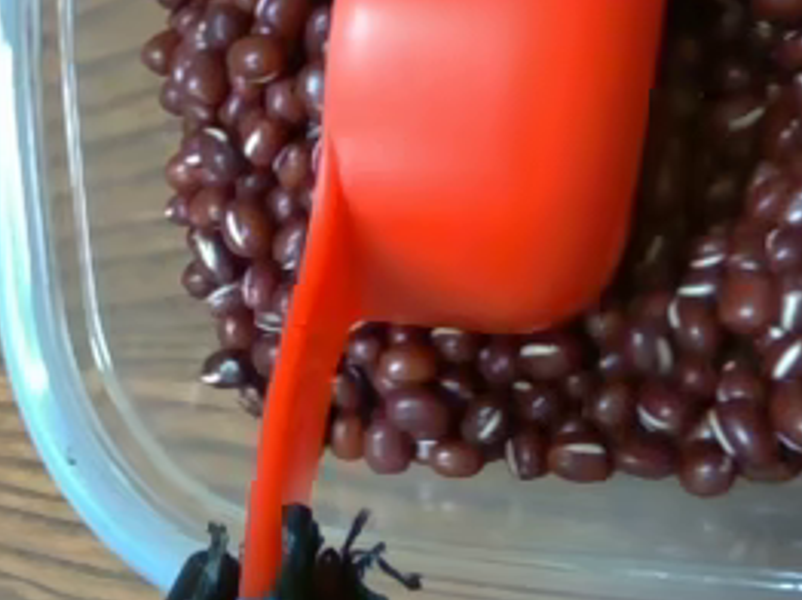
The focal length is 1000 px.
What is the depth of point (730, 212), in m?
0.109
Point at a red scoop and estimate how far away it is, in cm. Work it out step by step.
Pixel: (506, 50)
Edge pixels: (317, 183), (625, 234)
Apparent size = sqrt((625 - 317)^2 + (234 - 183)^2) = 312 px
Actual size: about 3.1 cm
Distance = focal length * actual size / apparent size = 1000 * 3.1 / 312 = 9.9 cm
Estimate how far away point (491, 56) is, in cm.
9.1
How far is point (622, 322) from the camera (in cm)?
11.2
